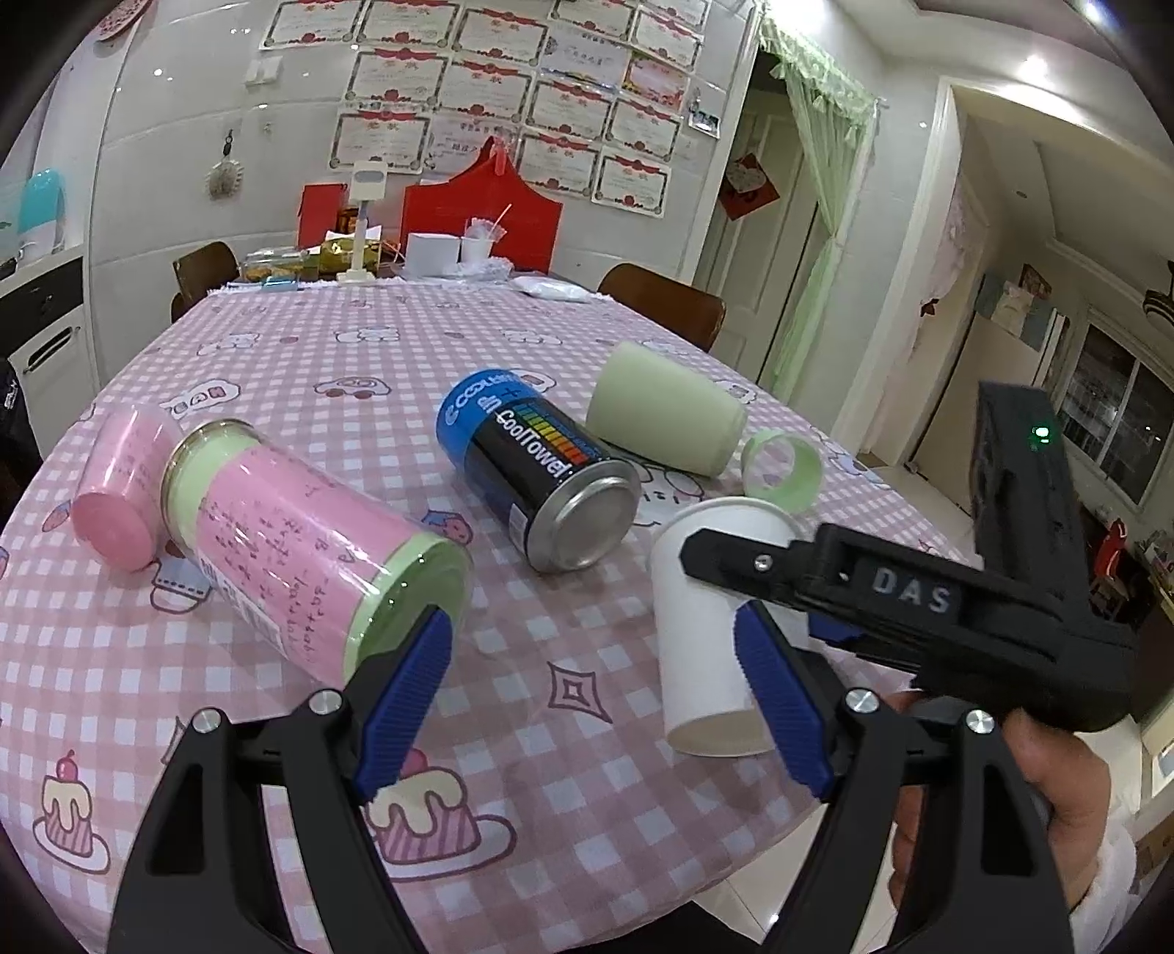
> open gripper how much for the pale green cup at (661, 419)? (in centimetres) Format: JSON
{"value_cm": 7.5}
> how big is the pale green cup at (661, 419) lengthwise
(in centimetres) Format: JSON
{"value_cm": 10.8}
> What's the z-distance of the pink checked tablecloth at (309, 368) from the camera? (in centimetres) Format: JSON
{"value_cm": 35.3}
> Given the white paper cup at (698, 624) and the pale green cup at (661, 419), return the one farther from the camera. Format: JSON
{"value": "pale green cup"}
